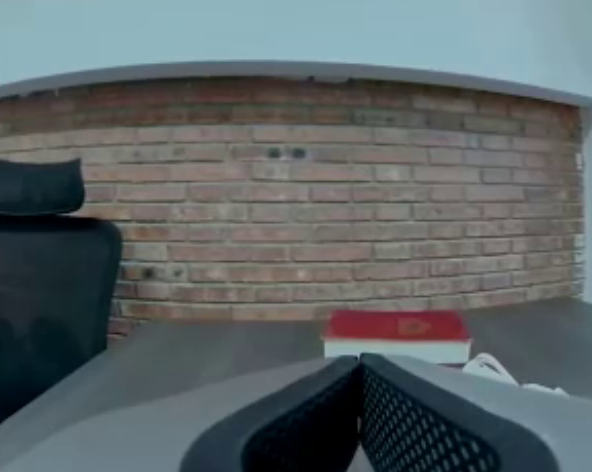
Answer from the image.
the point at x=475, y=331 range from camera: 25 inches
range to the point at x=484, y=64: 28 inches
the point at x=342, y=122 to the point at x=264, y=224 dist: 15 inches
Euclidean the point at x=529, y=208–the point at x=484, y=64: 21 inches
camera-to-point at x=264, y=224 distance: 37 inches
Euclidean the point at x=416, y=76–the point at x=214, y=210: 28 inches
